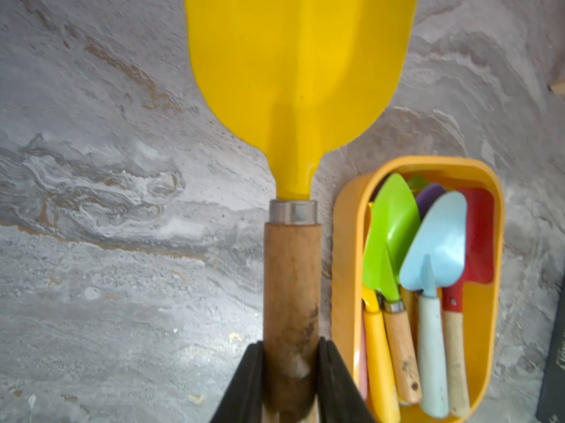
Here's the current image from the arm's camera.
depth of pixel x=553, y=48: 30.8 cm
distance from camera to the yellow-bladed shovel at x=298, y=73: 8.2 cm
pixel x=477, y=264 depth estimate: 22.7 cm
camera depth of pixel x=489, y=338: 22.8 cm
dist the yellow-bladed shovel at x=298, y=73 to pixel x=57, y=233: 20.5 cm
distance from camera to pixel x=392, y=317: 21.4 cm
